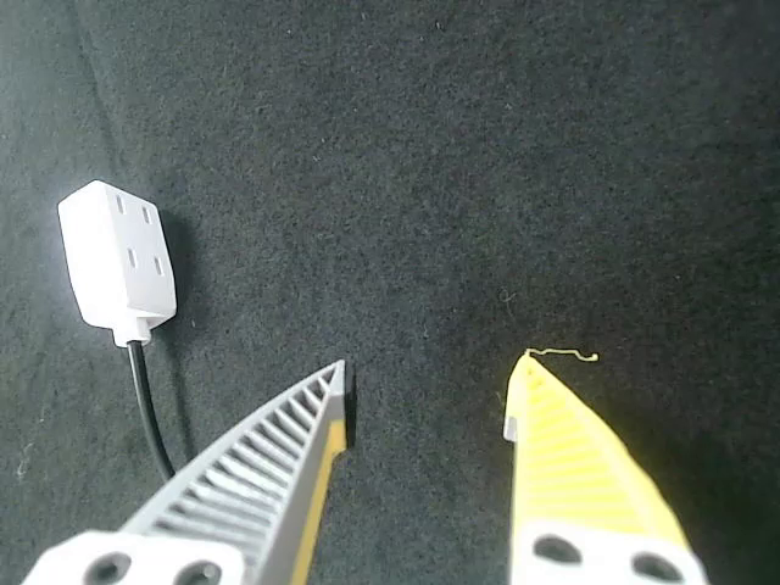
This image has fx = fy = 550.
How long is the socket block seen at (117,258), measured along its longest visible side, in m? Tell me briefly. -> Taking its longest dimension, the socket block seen at (117,258) measures about 0.06m.
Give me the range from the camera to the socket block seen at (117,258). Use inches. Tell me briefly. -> The distance from the camera to the socket block seen at (117,258) is 7in.
